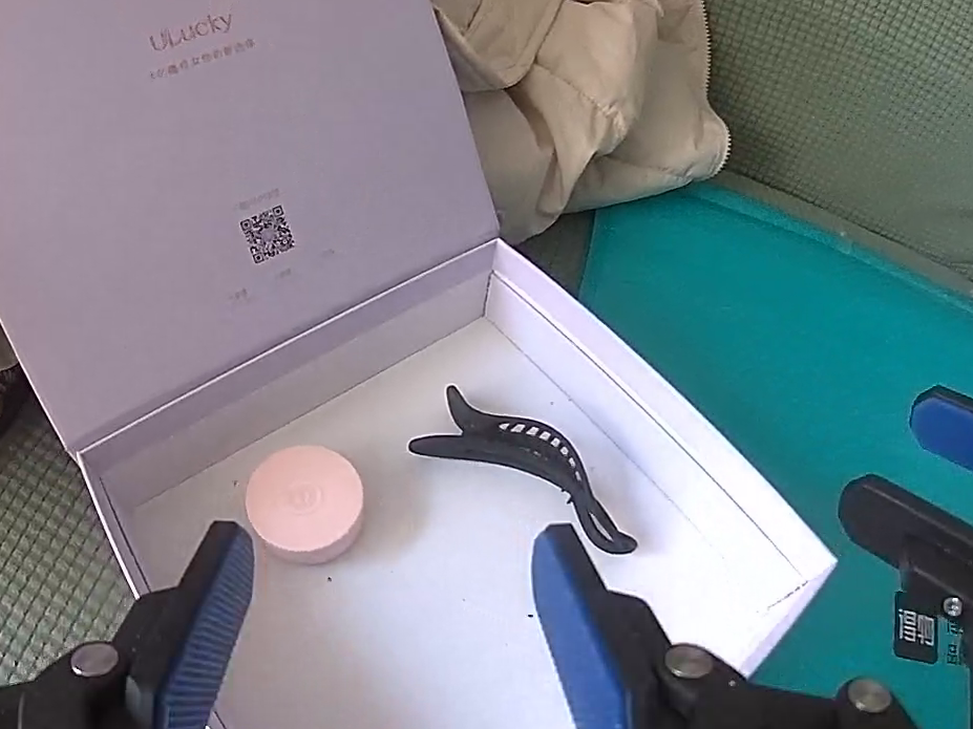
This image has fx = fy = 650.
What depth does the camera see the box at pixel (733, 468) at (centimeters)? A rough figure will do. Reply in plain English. Measured from the camera, the box at pixel (733, 468) is 24 cm away.
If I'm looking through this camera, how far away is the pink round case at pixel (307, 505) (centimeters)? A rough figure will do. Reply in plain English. The camera sees the pink round case at pixel (307, 505) at a depth of 27 cm.
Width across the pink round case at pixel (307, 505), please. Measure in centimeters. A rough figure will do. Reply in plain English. To fit around the pink round case at pixel (307, 505), the fingers should spread 5 cm.
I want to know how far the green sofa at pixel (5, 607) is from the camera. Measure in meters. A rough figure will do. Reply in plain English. The depth of the green sofa at pixel (5, 607) is 0.25 m.
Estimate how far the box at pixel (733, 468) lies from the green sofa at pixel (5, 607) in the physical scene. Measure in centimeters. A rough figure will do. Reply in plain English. In the real scene, the green sofa at pixel (5, 607) and the box at pixel (733, 468) are separated by 34 cm, point to point.
